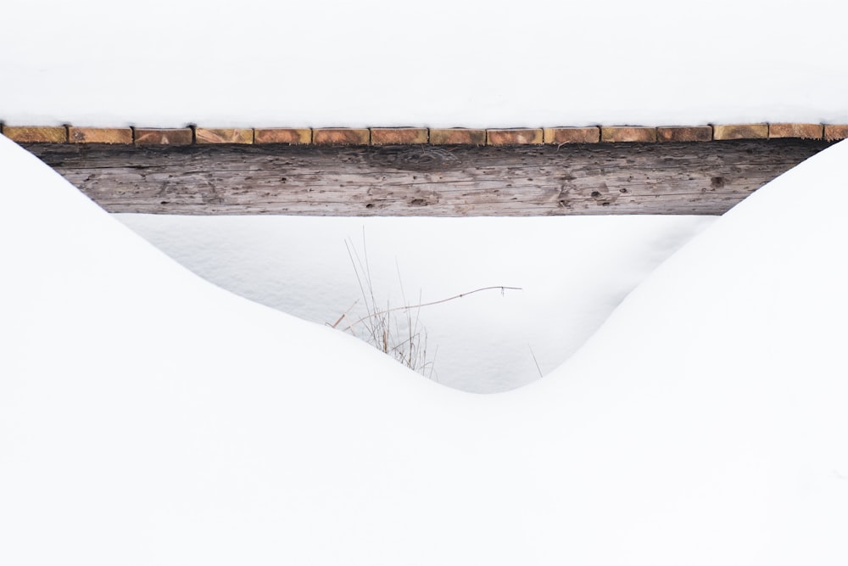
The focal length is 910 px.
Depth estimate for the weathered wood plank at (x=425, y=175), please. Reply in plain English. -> Depth: 2.10 meters.
